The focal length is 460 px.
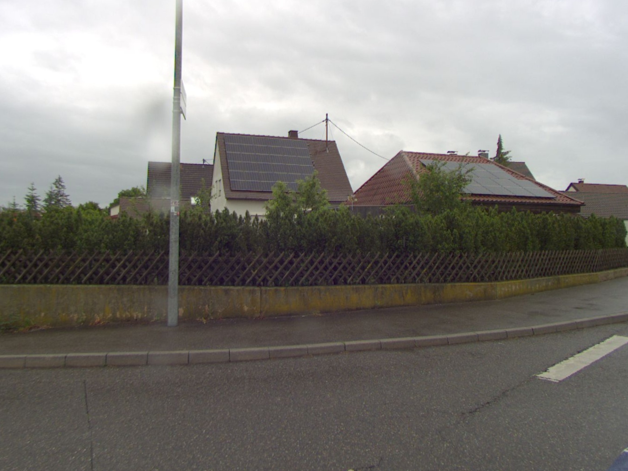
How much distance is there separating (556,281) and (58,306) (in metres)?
10.6

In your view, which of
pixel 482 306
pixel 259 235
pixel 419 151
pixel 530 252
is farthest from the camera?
pixel 419 151

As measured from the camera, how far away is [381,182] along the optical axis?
23041 mm

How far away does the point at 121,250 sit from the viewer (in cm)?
760

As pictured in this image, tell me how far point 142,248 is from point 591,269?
1140cm

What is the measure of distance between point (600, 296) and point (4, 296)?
37.3 feet

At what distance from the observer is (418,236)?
29.6 ft

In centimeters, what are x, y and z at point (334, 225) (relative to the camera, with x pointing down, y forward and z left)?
(-17, 839, -36)

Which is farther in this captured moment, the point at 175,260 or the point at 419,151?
the point at 419,151

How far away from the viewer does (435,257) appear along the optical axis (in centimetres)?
922

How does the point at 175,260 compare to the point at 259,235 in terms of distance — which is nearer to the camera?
the point at 175,260

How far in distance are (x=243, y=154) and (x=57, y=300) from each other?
1005 inches

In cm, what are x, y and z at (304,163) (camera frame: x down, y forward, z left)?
(-506, 3348, 71)

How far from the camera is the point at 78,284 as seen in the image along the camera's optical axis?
24.4ft

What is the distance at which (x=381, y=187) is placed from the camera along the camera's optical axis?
2257cm

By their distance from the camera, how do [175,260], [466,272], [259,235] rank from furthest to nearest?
[466,272] → [259,235] → [175,260]

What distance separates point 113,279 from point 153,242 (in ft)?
3.02

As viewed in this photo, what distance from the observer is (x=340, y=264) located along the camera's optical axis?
8379 millimetres

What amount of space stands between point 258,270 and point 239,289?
0.45 metres

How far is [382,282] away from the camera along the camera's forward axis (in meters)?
8.74

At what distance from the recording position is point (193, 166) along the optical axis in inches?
2066

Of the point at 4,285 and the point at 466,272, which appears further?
the point at 466,272

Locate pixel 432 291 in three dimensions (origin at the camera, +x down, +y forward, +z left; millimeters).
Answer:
(1021, 9095, -2236)
